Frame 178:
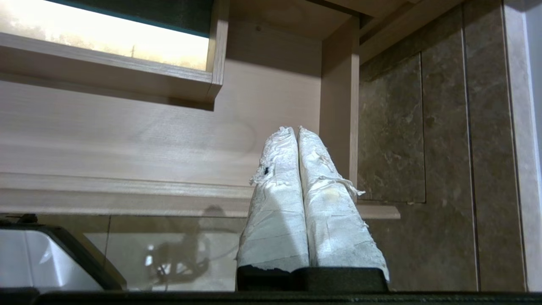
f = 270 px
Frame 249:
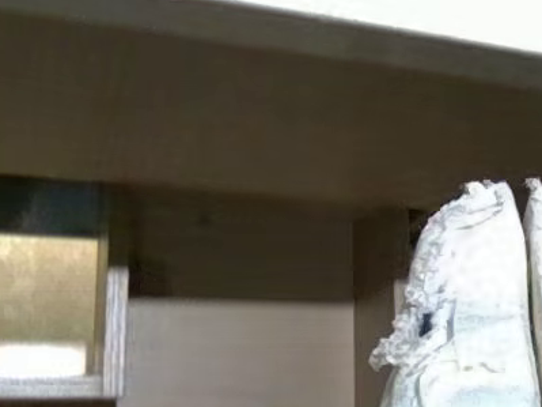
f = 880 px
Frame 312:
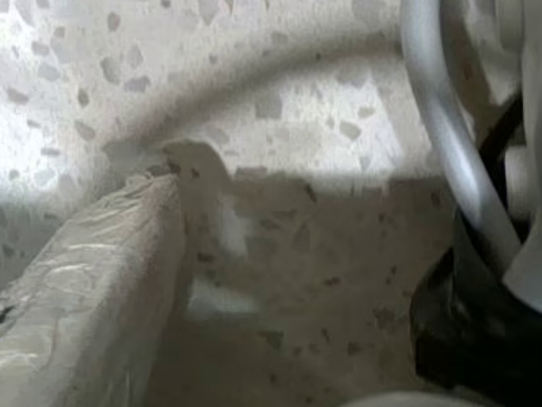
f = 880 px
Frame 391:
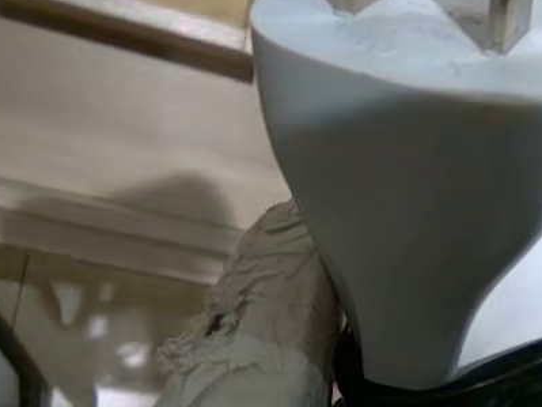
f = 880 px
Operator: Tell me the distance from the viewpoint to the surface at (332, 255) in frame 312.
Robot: About 15 cm.
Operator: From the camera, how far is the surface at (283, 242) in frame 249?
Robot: That's 85 cm.
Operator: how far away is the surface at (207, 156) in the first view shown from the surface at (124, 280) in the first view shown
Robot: Just about 36 cm.
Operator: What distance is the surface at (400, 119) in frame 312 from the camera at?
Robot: 14 cm from the camera.
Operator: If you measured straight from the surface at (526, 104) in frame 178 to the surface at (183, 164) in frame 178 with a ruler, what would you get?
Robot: 53 cm
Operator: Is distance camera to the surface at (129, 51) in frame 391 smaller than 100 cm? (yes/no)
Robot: yes
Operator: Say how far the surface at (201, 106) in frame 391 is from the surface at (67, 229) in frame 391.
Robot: approx 15 cm
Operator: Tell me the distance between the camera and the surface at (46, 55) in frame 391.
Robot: That's 76 cm.
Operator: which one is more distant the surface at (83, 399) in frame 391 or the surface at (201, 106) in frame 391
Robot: The farther one is the surface at (83, 399) in frame 391.
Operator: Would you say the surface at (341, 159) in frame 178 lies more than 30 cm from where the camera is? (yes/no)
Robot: yes
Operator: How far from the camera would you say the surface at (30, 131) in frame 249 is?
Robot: Roughly 55 cm from the viewpoint.
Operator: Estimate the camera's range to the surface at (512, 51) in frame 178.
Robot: Depth: 35 cm.
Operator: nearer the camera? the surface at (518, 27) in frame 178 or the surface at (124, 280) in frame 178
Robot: The surface at (518, 27) in frame 178, it seems.
